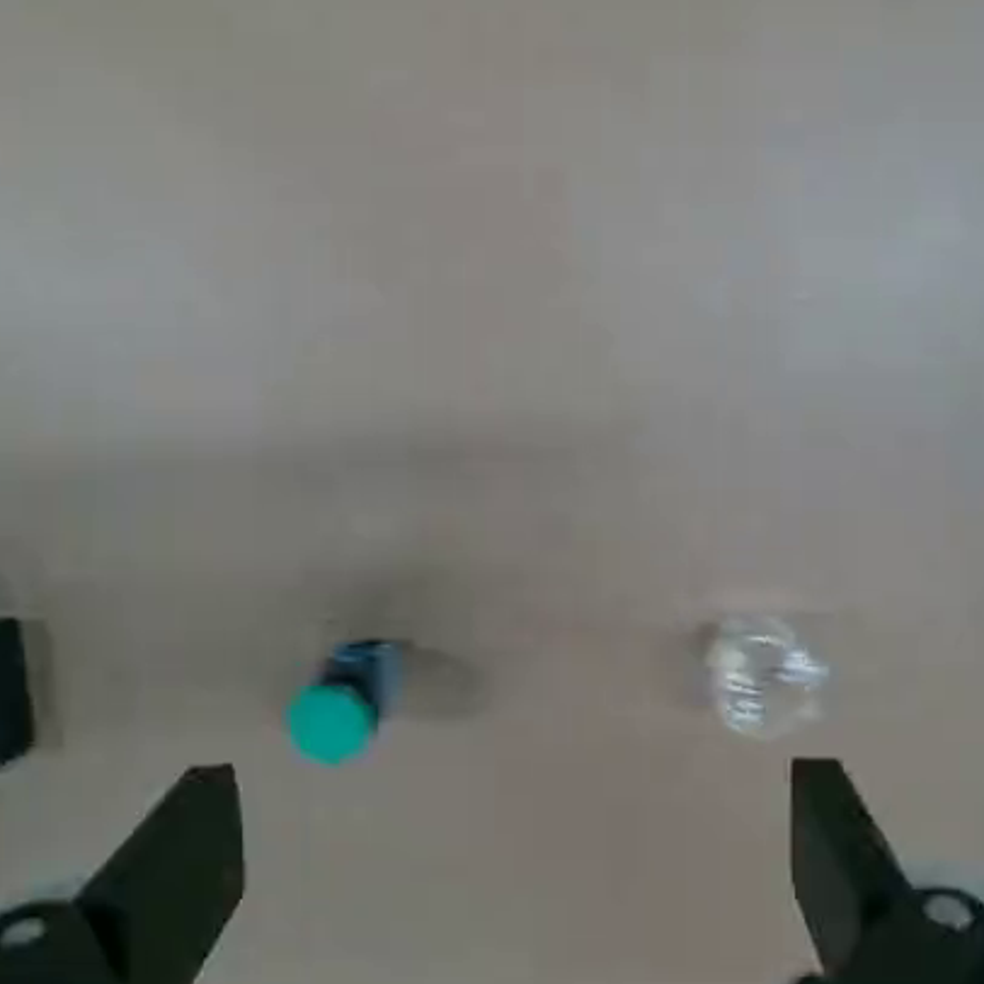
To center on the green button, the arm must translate left.
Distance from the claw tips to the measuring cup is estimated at 36 cm.
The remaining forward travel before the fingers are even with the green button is 27 cm.
